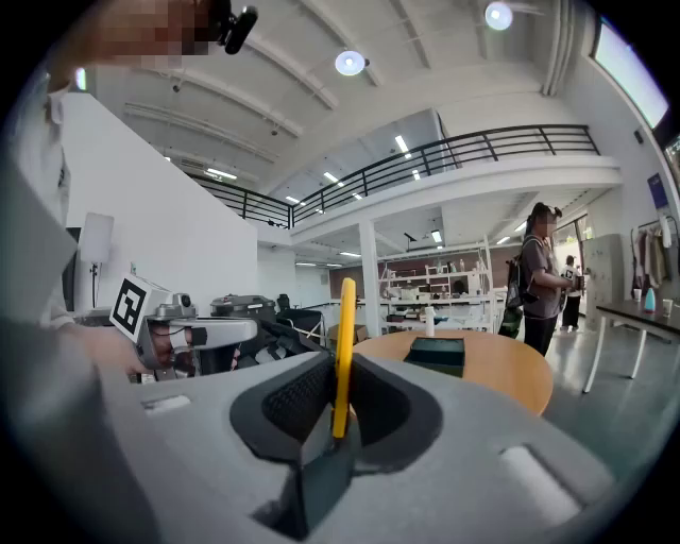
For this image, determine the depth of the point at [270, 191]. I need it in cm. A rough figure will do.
524 centimetres
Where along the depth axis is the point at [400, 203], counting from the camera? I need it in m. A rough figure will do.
2.64 metres
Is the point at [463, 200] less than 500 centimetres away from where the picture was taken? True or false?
True
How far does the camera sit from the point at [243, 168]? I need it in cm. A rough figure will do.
495 centimetres
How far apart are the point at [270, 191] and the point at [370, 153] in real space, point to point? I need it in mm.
3866 millimetres
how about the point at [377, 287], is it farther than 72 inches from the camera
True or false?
True
